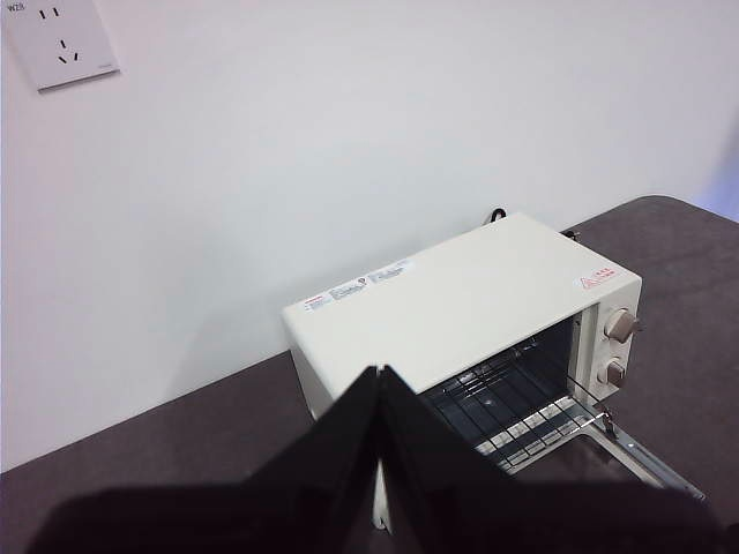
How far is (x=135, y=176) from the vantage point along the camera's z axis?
0.64 meters

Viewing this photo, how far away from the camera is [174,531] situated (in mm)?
52

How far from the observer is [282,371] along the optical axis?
0.85m

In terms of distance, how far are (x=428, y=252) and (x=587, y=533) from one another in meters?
0.64

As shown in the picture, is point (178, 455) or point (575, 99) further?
point (575, 99)

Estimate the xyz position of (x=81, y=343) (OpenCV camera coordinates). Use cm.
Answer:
(-40.4, 8.9, 71.7)

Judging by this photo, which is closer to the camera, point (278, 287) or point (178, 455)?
point (178, 455)

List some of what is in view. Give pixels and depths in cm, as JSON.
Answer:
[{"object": "oven", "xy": [461, 311], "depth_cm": 57.5}]

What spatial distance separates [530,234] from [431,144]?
0.770 feet

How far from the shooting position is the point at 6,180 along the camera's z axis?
22.90 inches

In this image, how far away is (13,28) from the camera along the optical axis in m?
0.51

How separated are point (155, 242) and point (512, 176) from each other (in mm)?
596

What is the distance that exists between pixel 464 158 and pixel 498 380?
36.9cm

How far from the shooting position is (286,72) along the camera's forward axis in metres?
0.66

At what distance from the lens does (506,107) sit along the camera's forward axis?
850 millimetres

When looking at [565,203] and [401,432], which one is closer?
[401,432]

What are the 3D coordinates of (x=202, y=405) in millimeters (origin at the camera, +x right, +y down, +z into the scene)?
(-271, 198, 813)

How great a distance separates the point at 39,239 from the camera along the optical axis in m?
0.63
